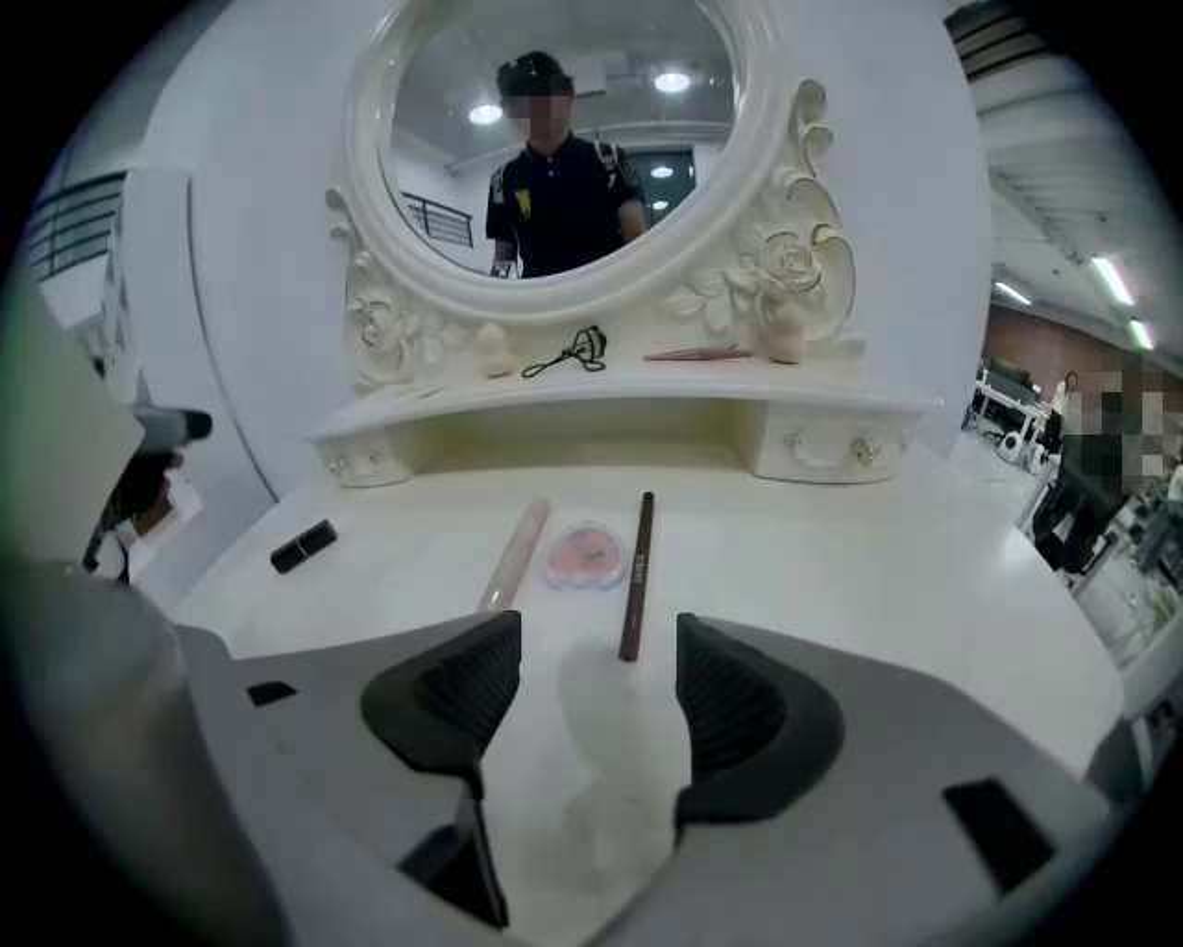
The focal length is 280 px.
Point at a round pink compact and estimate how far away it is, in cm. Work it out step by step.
Position in the image: (586, 553)
Edge pixels: (549, 554), (624, 557)
Size in the image = √((624 − 549)² + (557 − 554)²) = 75 px
Physical size ≈ 4.9 cm
Depth = focal length × physical size ÷ size in the image = 280 × 4.9 ÷ 75 = 18.3 cm
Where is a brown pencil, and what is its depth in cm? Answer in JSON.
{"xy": [638, 576], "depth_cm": 15.6}
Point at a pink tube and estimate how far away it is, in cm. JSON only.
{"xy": [512, 553], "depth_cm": 17.9}
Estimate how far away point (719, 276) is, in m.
0.236
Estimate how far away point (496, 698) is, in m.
0.073
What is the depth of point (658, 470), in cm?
26.0
